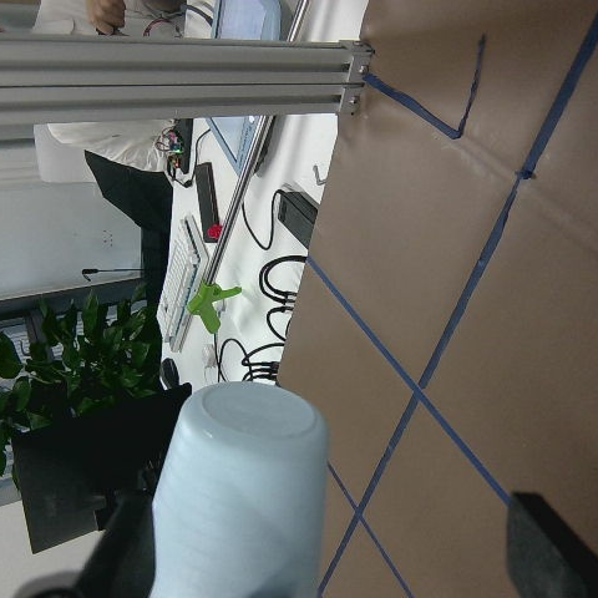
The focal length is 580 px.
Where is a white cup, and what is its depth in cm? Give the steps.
Pixel: (241, 491)
Edges: (157, 489), (324, 493)
Span in pixels = sqrt((324 - 157)^2 + (493 - 489)^2) = 167 px
Physical span ≈ 6.0 cm
Distance = focal length * physical span / span in pixels = 580 * 6.0 / 167 = 20.8 cm
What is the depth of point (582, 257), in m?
0.411
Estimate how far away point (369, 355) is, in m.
0.665
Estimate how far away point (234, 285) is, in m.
1.169
